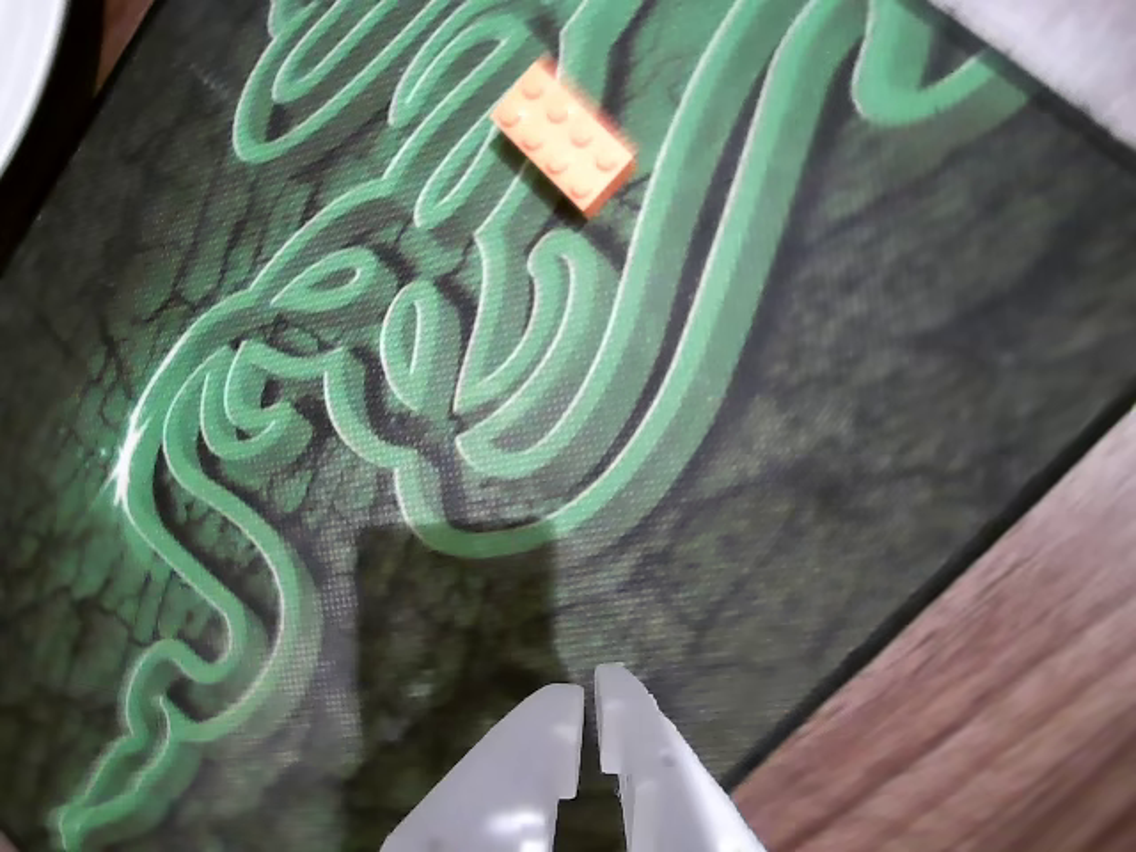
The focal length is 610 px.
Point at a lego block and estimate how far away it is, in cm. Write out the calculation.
Pixel: (561, 134)
Opposite edges: (515, 83), (619, 190)
Apparent span = sqrt((619 - 515)**2 + (190 - 83)**2) = 149 px
Physical span ~ 3.6 cm
Distance from the camera = focal length * physical span / apparent span = 610 * 3.6 / 149 = 14.7 cm
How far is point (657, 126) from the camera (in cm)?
15.4
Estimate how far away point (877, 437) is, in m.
0.147
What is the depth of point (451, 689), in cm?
17.7
